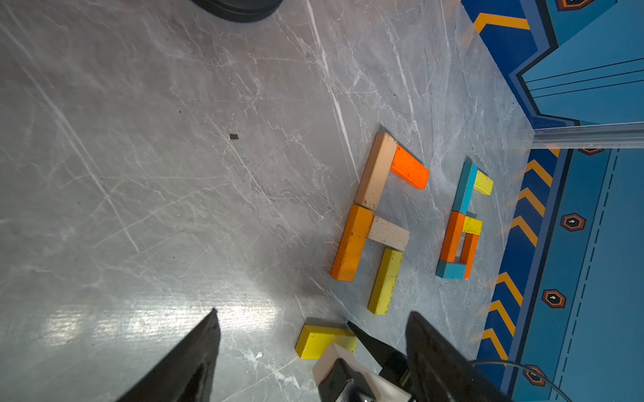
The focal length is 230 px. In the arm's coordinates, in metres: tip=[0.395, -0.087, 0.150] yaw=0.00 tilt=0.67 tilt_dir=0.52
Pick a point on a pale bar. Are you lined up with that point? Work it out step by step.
Pale bar: at (388, 235)
Spot straight below the gripper: (232, 237)
Error right in the image ≈ 0.200 m
Error up in the image ≈ -0.031 m
Image right, in the arm's axes = (cos(yaw), sin(yaw)) = (cos(0.00), sin(0.00)) = (1.000, 0.000)
Image up, in the arm's axes = (-sin(yaw), cos(yaw)) = (0.000, 1.000)
Move = error right × image right + error up × image up = 0.200 × (1.000, 0.000) + (-0.031) × (0.000, 1.000) = (0.200, -0.031) m
New position = tip + move = (0.395, -0.087) + (0.200, -0.031) = (0.595, -0.118) m
Distance to move = √(0.200² + (-0.031)²) = 0.202 m
Lined up (within 0.02 m)? 0.202 ≥ 0.02, so no
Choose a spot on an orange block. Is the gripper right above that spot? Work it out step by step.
Orange block: at (410, 171)
Spot straight below the gripper: (232, 237)
Error right in the image ≈ 0.240 m
Error up in the image ≈ 0.049 m
Image right, in the arm's axes = (cos(yaw), sin(yaw)) = (cos(0.00), sin(0.00)) = (1.000, 0.000)
Image up, in the arm's axes = (-sin(yaw), cos(yaw)) = (0.000, 1.000)
Move = error right × image right + error up × image up = 0.240 × (1.000, 0.000) + 0.049 × (0.000, 1.000) = (0.240, 0.049) m
New position = tip + move = (0.395, -0.087) + (0.240, 0.049) = (0.635, -0.038) m
Distance to move = √(0.240² + 0.049²) = 0.245 m
Lined up (within 0.02 m)? 0.245 ≥ 0.02, so no
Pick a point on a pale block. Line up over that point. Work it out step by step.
Pale block: at (376, 170)
Spot straight below the gripper: (232, 237)
Error right in the image ≈ 0.170 m
Error up in the image ≈ 0.053 m
Image right, in the arm's axes = (cos(yaw), sin(yaw)) = (cos(0.00), sin(0.00)) = (1.000, 0.000)
Image up, in the arm's axes = (-sin(yaw), cos(yaw)) = (0.000, 1.000)
Move = error right × image right + error up × image up = 0.170 × (1.000, 0.000) + 0.053 × (0.000, 1.000) = (0.170, 0.053) m
New position = tip + move = (0.395, -0.087) + (0.170, 0.053) = (0.565, -0.034) m
Distance to move = √(0.170² + 0.053²) = 0.178 m
Lined up already (within 0.02 m)? 0.178 ≥ 0.02, so no
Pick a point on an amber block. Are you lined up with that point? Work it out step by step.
Amber block: at (351, 243)
Spot straight below the gripper: (232, 237)
Error right in the image ≈ 0.132 m
Error up in the image ≈ -0.028 m
Image right, in the arm's axes = (cos(yaw), sin(yaw)) = (cos(0.00), sin(0.00)) = (1.000, 0.000)
Image up, in the arm's axes = (-sin(yaw), cos(yaw)) = (0.000, 1.000)
Move = error right × image right + error up × image up = 0.132 × (1.000, 0.000) + (-0.028) × (0.000, 1.000) = (0.132, -0.028) m
New position = tip + move = (0.395, -0.087) + (0.132, -0.028) = (0.527, -0.115) m
Distance to move = √(0.132² + (-0.028)²) = 0.135 m
Lined up (within 0.02 m)? 0.135 ≥ 0.02, so no
